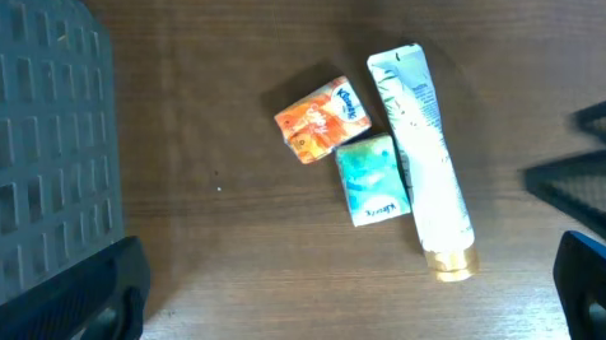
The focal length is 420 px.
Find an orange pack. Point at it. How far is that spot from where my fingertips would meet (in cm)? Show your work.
Where the fingertips would meet: pixel (351, 258), depth ≈ 9.5 cm
Orange pack: pixel (324, 119), depth ≈ 37.3 cm
Ahead = object depth − fingertip depth = 37.3 − 9.5 = 27.8 cm
Right of the fingertips ≈ -2.7 cm
Down from the fingertips ≈ -2.7 cm
Straight-line distance = √(ahead² + right² + down²) = √(27.8² + (-2.7)² + (-2.7)²) = 28.1 cm
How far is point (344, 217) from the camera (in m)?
0.400
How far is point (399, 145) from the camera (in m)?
0.361
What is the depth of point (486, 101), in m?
0.402
